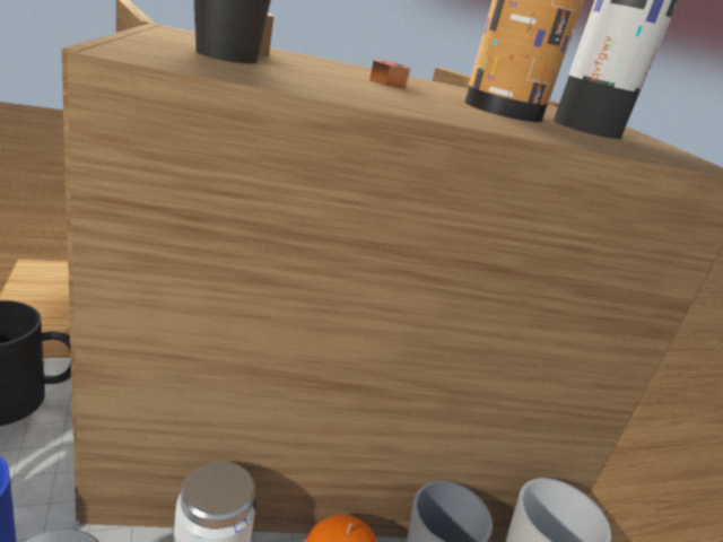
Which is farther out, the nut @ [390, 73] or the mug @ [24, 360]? The mug.
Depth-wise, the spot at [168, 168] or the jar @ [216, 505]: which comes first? The spot at [168, 168].
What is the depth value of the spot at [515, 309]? Approx. 17.3 in.
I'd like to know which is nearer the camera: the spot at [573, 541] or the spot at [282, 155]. The spot at [282, 155].
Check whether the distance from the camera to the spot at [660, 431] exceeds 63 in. Yes.
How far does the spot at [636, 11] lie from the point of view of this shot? Approx. 16.7 in.
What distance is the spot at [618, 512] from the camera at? Approx. 67.3 in.
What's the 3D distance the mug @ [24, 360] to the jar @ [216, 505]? Approx. 11.1 in.
